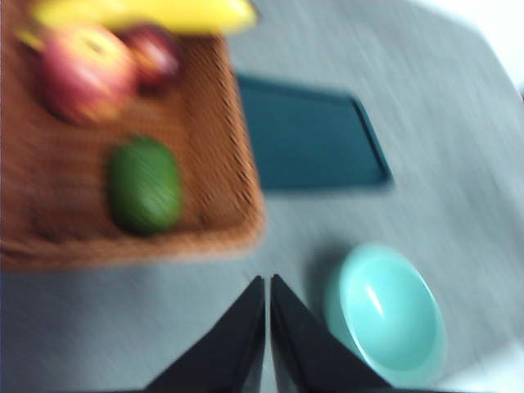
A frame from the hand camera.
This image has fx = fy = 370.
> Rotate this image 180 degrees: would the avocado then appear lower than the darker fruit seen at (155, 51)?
no
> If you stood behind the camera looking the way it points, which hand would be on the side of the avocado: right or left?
left
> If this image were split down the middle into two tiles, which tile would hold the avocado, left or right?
left
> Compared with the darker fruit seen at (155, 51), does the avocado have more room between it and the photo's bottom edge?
no
